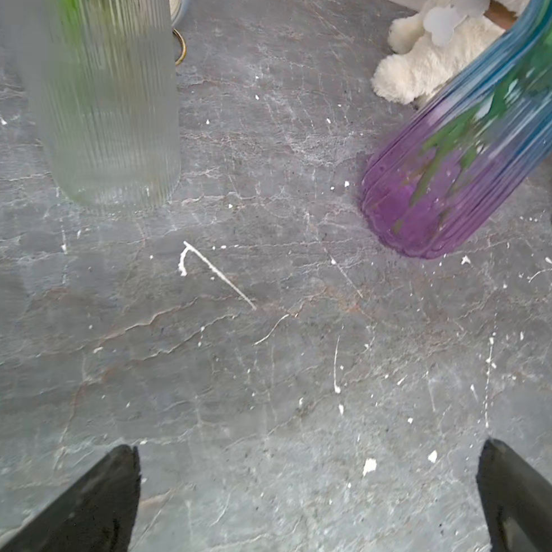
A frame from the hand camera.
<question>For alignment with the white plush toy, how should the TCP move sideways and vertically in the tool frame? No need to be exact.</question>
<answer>right by 124 mm and up by 99 mm</answer>
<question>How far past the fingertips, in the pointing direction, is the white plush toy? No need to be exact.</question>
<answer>347 mm</answer>
